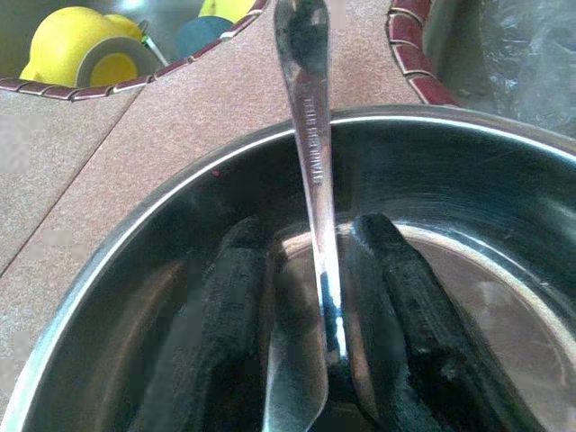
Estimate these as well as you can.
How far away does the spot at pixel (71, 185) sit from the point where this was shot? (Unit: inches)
About 6.0 inches.

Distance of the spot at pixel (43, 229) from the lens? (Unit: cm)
I'd say 14.3 centimetres.

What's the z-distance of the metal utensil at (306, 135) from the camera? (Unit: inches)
4.0 inches or so.

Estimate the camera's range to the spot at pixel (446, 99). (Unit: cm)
The camera is 13.6 centimetres from the spot at pixel (446, 99).

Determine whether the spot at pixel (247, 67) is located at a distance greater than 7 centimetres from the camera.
Yes

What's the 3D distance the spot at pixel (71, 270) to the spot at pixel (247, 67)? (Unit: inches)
About 4.4 inches, straight-line.

